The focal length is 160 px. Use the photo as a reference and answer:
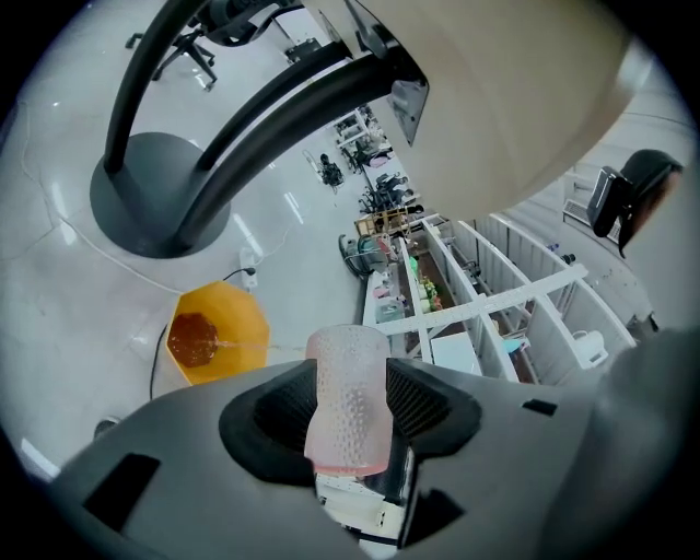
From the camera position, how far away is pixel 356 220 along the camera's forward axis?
2.648 m

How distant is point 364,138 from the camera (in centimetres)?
307.1

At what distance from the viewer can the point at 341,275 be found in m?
1.548

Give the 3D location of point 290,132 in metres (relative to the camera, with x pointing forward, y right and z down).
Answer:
(0.220, -0.107, -0.254)

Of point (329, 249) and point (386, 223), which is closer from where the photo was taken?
point (329, 249)

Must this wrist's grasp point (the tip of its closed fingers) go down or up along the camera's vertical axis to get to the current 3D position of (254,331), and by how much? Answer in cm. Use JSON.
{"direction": "down", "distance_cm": 7.1}

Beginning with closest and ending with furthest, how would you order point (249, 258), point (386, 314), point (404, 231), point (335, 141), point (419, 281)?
point (249, 258), point (386, 314), point (419, 281), point (404, 231), point (335, 141)

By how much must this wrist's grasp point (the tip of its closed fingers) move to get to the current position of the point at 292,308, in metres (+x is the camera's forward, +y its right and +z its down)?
(0.753, -0.334, 0.108)

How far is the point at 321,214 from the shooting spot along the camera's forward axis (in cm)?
150.2

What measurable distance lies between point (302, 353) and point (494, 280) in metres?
1.911

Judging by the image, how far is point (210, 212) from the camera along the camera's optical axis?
327 millimetres

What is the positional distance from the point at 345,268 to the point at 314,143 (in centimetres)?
186.0

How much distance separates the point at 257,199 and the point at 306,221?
465mm

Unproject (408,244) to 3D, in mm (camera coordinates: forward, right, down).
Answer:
(2170, 767, -480)

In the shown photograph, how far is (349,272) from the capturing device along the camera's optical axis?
173.4 centimetres

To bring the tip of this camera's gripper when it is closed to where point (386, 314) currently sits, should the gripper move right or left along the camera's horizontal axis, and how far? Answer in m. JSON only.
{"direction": "right", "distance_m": 0.303}

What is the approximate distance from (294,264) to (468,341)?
118.5cm

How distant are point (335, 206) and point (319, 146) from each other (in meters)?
1.166

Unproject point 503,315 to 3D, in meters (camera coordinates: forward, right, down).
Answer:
(1.325, 1.548, 0.371)

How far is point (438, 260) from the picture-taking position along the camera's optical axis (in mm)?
2307

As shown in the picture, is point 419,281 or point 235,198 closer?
point 235,198

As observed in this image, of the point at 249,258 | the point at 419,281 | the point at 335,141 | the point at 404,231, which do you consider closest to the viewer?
the point at 249,258

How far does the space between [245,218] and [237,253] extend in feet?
0.661

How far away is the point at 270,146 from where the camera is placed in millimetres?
232

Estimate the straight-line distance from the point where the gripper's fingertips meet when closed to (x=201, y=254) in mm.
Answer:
699

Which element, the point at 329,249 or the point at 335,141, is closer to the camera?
the point at 329,249

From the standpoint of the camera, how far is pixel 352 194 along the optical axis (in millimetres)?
3021
